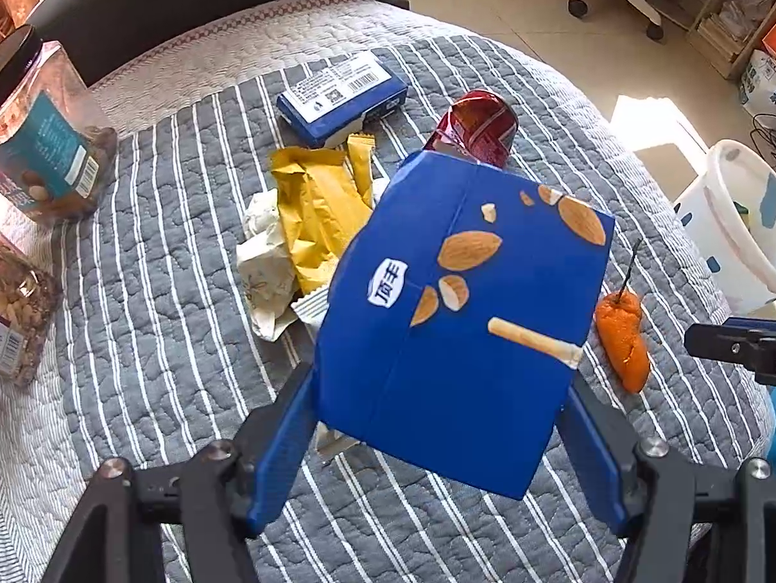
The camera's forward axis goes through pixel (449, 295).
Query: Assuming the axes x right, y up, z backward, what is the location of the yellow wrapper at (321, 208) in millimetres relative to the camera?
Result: (-64, 35, -217)
